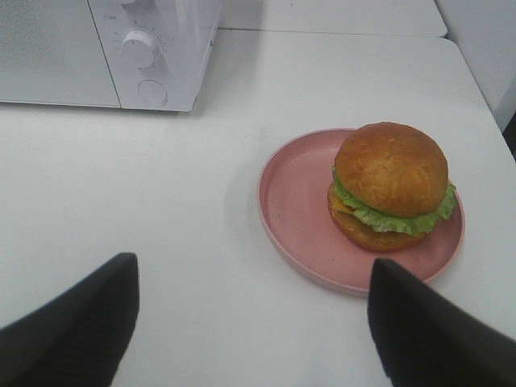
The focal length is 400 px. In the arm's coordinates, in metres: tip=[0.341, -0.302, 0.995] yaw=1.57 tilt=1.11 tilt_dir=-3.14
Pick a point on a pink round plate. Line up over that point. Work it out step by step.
Pink round plate: pixel (294, 201)
Spot straight below the gripper: below the picture
Offset right in the picture ≈ 0.045 m
Offset up in the picture ≈ 0.216 m
Picture right, in the arm's axes = (cos(yaw), sin(yaw)) = (cos(1.57), sin(1.57)) = (0.001, 1.000)
Picture up, in the arm's axes = (-sin(yaw), cos(yaw)) = (-1.000, 0.001)
Move = offset right · picture right + offset up · picture up = 0.045 · (0.001, 1.000) + 0.216 · (-1.000, 0.001) = (-0.216, 0.045) m
New position = tip + move = (0.341, -0.302) + (-0.216, 0.045) = (0.125, -0.257) m
Length of the move = √((-0.216)² + 0.045²) = 0.221 m
Lined up before moving (within 0.02 m)? 0.221 ≥ 0.02, so no
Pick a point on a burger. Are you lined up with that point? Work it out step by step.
Burger: pixel (393, 181)
Spot straight below the gripper: below the picture
Offset right in the picture ≈ 0.118 m
Offset up in the picture ≈ 0.172 m
Picture right, in the arm's axes = (cos(yaw), sin(yaw)) = (cos(1.57), sin(1.57)) = (0.001, 1.000)
Picture up, in the arm's axes = (-sin(yaw), cos(yaw)) = (-1.000, 0.001)
Move = offset right · picture right + offset up · picture up = 0.118 · (0.001, 1.000) + 0.172 · (-1.000, 0.001) = (-0.172, 0.118) m
New position = tip + move = (0.341, -0.302) + (-0.172, 0.118) = (0.169, -0.184) m
Length of the move = √((-0.172)² + 0.118²) = 0.209 m
Lined up (within 0.02 m)? 0.209 ≥ 0.02, so no
